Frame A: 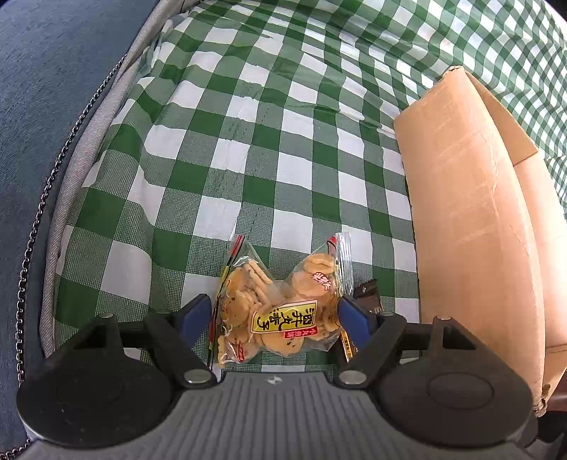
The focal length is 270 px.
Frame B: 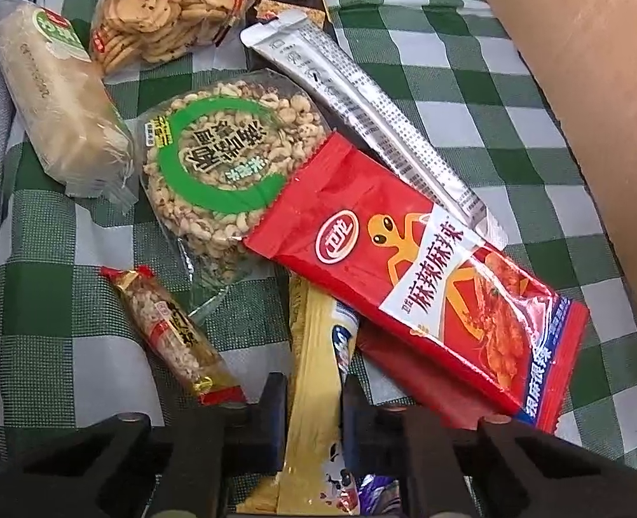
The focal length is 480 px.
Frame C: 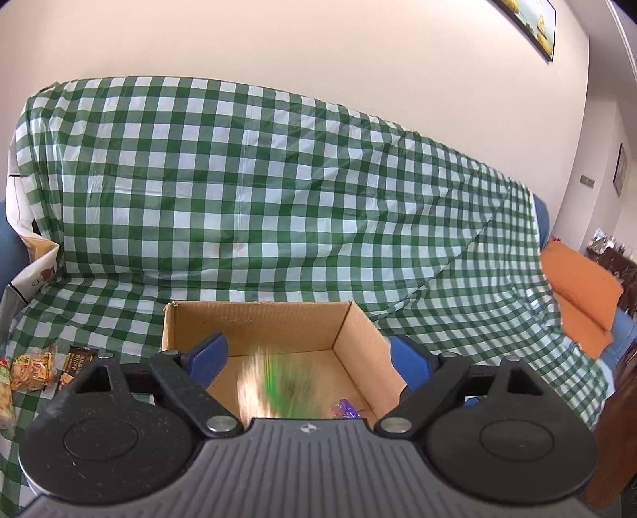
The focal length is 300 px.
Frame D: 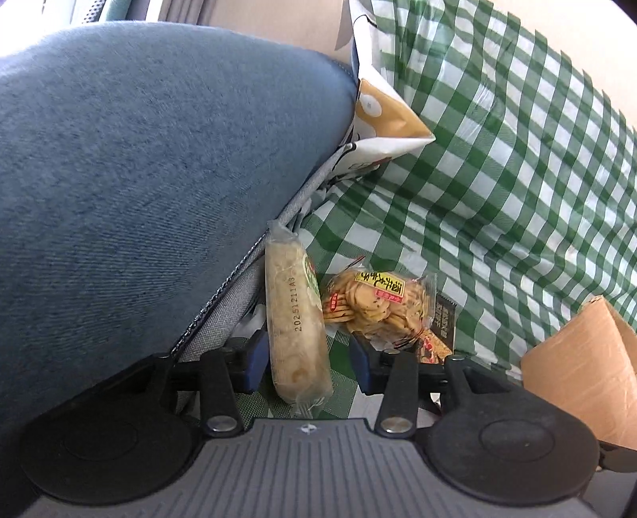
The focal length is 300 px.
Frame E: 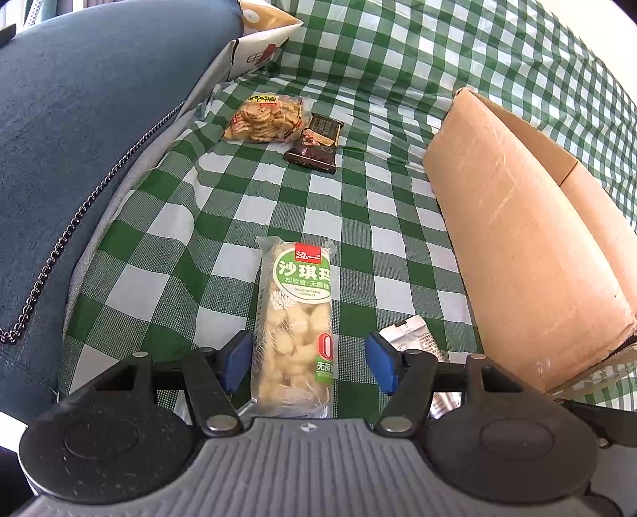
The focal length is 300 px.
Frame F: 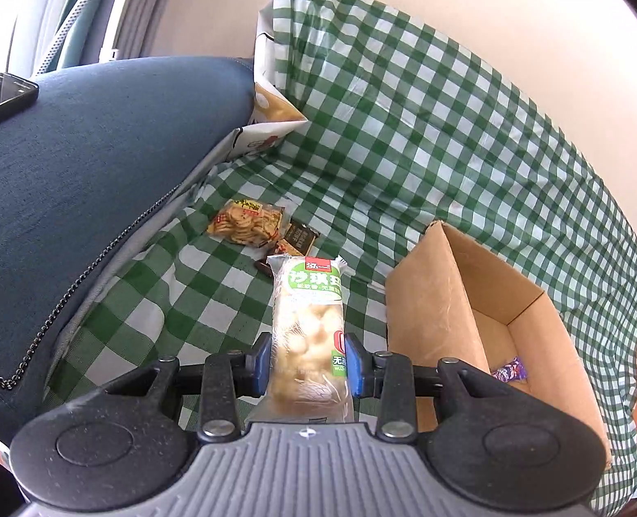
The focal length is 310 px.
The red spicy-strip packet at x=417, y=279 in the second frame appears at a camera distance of 172 mm.
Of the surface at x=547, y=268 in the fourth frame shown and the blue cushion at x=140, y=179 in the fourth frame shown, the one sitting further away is the surface at x=547, y=268 in the fourth frame shown.
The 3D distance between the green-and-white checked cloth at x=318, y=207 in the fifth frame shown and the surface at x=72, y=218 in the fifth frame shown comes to 206 mm.
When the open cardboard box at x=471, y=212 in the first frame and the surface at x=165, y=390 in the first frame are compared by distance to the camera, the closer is the surface at x=165, y=390 in the first frame.
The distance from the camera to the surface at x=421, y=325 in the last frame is 315 mm.
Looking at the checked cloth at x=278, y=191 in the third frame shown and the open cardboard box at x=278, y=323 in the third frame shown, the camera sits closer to the open cardboard box.
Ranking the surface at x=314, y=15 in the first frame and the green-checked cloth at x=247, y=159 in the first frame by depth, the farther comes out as the surface at x=314, y=15 in the first frame.
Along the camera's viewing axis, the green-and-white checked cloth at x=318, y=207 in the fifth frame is 269 mm out.
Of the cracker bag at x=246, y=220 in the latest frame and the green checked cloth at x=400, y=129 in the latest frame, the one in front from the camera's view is the cracker bag.
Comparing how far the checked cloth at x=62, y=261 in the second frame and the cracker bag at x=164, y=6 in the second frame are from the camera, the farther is the cracker bag.
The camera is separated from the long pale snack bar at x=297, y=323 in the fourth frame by 156 mm.
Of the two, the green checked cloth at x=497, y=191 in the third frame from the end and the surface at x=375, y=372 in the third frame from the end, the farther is the green checked cloth at x=497, y=191 in the third frame from the end.
